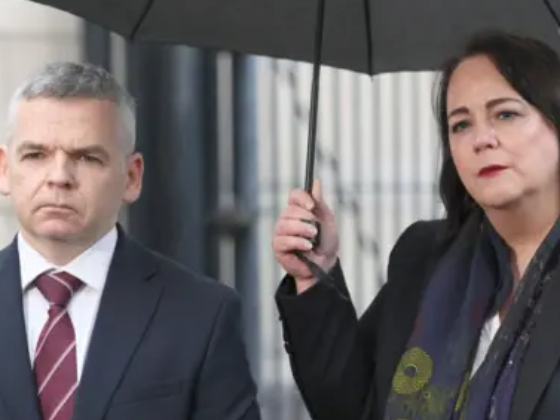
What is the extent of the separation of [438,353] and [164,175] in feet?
15.0

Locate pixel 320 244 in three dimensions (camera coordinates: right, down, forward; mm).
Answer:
(71, 60, 6421)

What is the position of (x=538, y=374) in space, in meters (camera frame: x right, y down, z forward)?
(0.41, 0.26, 5.76)

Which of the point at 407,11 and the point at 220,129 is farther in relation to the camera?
the point at 220,129

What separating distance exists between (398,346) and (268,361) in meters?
6.47

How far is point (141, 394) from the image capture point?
5893 millimetres

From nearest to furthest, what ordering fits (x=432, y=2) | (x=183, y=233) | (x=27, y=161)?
(x=27, y=161) < (x=432, y=2) < (x=183, y=233)

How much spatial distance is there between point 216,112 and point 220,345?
5.01 m

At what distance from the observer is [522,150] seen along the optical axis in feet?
19.4

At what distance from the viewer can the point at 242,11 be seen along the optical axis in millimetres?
7122

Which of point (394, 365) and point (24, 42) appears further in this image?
point (24, 42)

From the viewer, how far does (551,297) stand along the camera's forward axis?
590 cm

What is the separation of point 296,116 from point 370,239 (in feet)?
5.14

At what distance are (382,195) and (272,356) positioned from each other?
46.5 inches

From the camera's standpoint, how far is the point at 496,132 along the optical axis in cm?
594

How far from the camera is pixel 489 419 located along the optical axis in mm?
5798

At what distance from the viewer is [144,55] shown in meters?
10.5

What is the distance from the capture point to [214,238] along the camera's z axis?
11.0 metres

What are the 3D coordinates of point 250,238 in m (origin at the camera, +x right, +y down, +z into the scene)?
(-0.09, 0.09, 11.17)

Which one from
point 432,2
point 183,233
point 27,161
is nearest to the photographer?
point 27,161

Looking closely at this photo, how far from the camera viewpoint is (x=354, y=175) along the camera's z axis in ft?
41.6

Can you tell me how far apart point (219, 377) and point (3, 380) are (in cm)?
36
